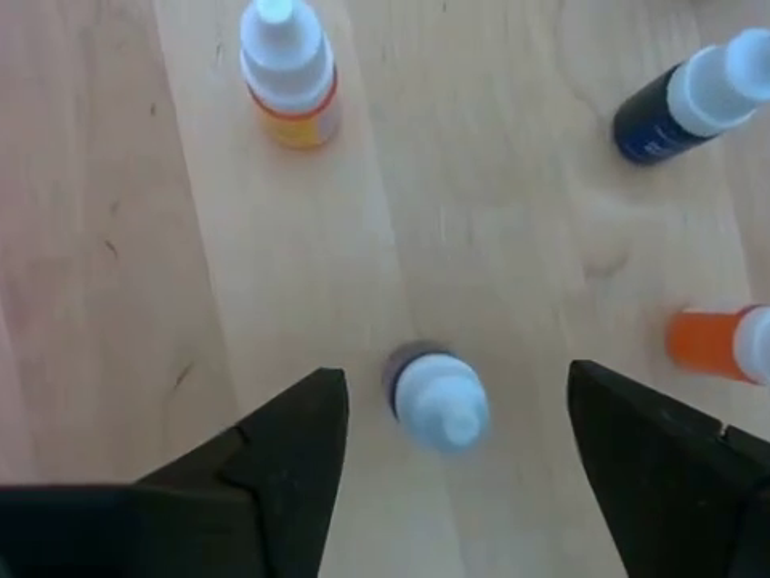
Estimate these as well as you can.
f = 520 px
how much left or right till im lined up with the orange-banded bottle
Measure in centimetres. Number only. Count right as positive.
-3.1
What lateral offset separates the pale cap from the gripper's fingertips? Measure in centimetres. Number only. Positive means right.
-0.5
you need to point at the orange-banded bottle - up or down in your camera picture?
up
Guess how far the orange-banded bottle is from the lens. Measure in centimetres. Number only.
8.9
